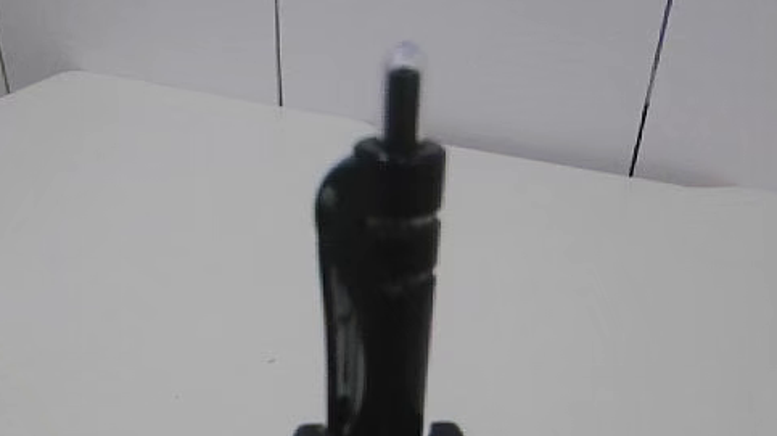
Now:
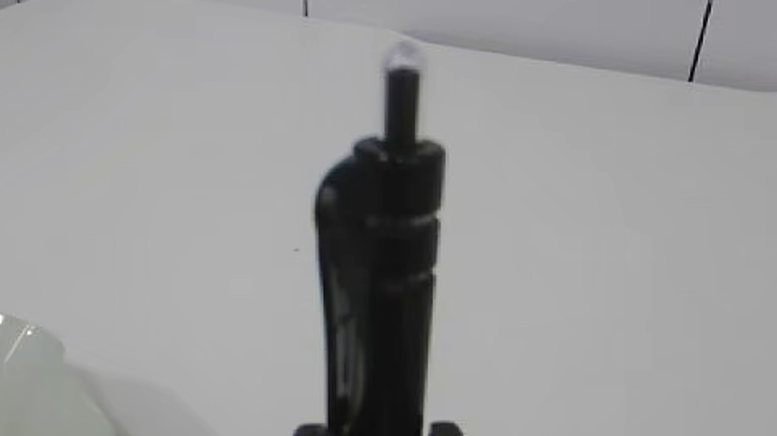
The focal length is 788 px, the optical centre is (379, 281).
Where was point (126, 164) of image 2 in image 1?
[115, 271]
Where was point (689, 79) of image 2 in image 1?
[629, 174]
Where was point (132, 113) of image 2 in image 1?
[119, 214]
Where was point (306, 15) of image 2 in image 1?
[280, 104]
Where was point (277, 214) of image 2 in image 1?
[254, 322]
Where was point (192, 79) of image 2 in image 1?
[174, 176]
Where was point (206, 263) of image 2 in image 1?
[191, 374]
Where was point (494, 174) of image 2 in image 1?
[451, 277]
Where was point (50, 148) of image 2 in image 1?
[44, 254]
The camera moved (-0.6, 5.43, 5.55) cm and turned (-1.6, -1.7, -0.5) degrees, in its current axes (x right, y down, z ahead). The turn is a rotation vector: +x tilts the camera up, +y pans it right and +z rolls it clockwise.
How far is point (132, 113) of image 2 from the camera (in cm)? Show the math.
Same point in image 1: (119, 214)
Lens distortion: small
With the camera's turn undone = (119, 214) rotated by (1.6, 1.7, 0.5) degrees = (145, 190)
Disparity in y = 190 - 113 = 77 px
Pixels from centre = 190 - 281 = -91 px
Depth = (focal length * move down - pixels from centre * move ahead) / disparity = (788 * 5.43 - (-91) * 5.55) / 77 = (4278.84 - (-505.05)) / 77 = 4783.89 / 77 = 62.1 cm
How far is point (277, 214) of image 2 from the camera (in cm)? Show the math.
Same point in image 1: (254, 322)
Lens distortion: small
With the camera's turn undone = (254, 322) rotated by (1.6, 1.7, 0.5) degrees = (278, 299)
Disparity in y = 299 - 214 = 85 px
Pixels from centre = 299 - 281 = 18 px
Depth = (focal length * move down - pixels from centre * move ahead) / disparity = (788 * 5.43 - 18 * 5.55) / 85 = (4278.84 - 99.9) / 85 = 4178.94 / 85 = 49.2 cm
